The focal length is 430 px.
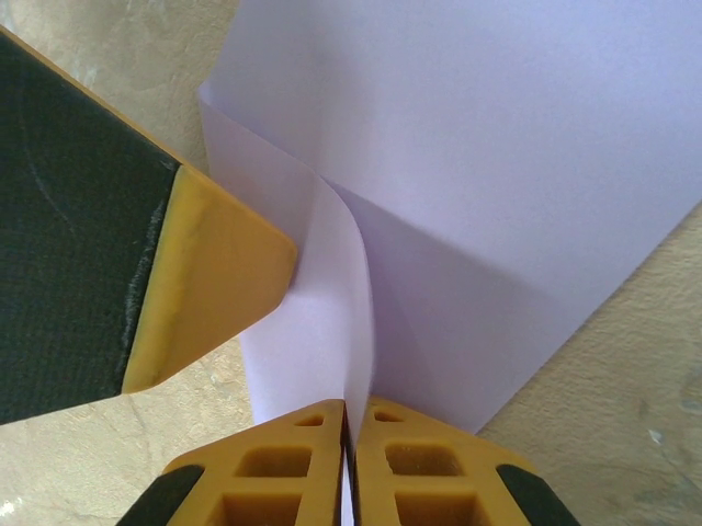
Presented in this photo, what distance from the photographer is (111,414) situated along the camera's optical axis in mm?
145

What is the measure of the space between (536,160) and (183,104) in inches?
3.49

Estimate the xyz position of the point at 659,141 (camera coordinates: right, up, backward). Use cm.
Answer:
(4.6, 1.8, -6.3)

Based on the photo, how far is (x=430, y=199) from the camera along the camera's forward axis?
0.08 m

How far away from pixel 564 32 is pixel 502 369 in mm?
57

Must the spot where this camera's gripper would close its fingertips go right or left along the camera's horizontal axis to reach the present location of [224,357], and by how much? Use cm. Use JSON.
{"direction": "left", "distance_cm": 3.4}

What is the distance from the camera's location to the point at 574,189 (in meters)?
0.07

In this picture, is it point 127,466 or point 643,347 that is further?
point 127,466

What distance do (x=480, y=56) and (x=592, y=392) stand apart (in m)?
0.06

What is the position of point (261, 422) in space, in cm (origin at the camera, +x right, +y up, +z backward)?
(-2.2, -4.1, -11.0)

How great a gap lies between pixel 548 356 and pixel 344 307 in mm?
41

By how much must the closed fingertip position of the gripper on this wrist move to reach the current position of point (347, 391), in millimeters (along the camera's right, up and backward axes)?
(-1, 5, -1)

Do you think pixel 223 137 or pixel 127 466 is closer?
pixel 223 137

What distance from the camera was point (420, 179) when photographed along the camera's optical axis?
0.271 ft

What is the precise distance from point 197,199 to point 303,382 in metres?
0.06

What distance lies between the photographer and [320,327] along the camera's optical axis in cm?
9.7

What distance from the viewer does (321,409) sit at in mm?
84

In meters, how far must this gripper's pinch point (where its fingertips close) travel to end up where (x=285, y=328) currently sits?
0.03

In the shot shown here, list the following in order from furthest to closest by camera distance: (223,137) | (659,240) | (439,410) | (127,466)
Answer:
(127,466)
(223,137)
(439,410)
(659,240)

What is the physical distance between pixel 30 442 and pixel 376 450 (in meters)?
0.18

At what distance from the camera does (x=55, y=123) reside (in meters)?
0.05

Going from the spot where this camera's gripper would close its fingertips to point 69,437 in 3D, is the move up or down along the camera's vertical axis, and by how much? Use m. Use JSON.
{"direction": "down", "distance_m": 0.033}

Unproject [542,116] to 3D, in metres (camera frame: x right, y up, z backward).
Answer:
(0.032, 0.024, -0.071)

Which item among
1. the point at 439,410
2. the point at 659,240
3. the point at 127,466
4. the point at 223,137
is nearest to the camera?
the point at 659,240

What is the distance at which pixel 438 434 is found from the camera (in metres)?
0.07

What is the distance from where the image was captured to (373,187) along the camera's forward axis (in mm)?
88

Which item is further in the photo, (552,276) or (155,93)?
(155,93)
